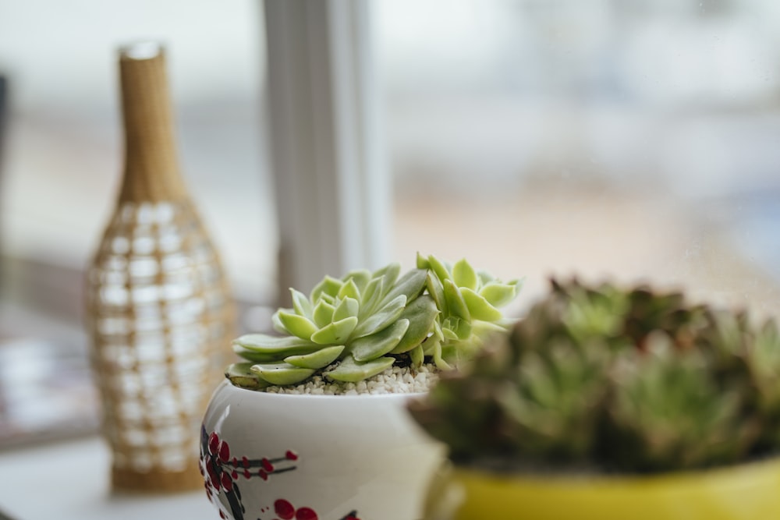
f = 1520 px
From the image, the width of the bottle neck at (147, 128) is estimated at 3 centimetres.
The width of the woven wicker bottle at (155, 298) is 7 centimetres.
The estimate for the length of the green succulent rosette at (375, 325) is 11 centimetres.
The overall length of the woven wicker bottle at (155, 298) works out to 24 centimetres.
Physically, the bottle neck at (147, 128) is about 9 centimetres in length.
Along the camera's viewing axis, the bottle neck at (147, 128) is 82 centimetres out.
